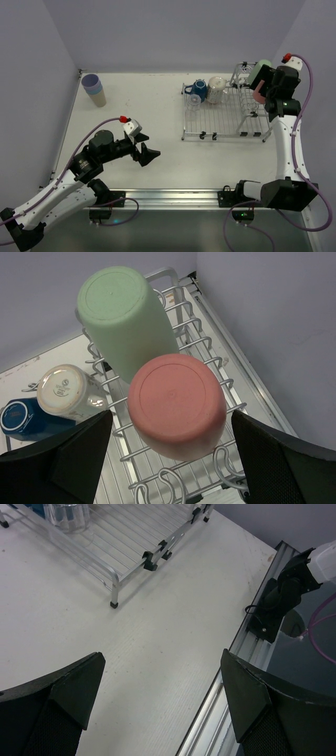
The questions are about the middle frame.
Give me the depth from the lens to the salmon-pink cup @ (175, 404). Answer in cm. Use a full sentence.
Seen from the camera, the salmon-pink cup @ (175, 404) lies at a depth of 11.4cm.
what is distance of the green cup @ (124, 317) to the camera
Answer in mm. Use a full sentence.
The depth of the green cup @ (124, 317) is 136mm.
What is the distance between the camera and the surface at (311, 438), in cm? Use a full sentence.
The distance between the lens and the surface at (311, 438) is 40.7cm.
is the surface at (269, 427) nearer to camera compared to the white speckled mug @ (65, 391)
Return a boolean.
True
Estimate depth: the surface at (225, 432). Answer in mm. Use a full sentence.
The distance from the camera to the surface at (225, 432) is 435mm.
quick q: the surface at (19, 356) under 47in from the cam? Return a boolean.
True
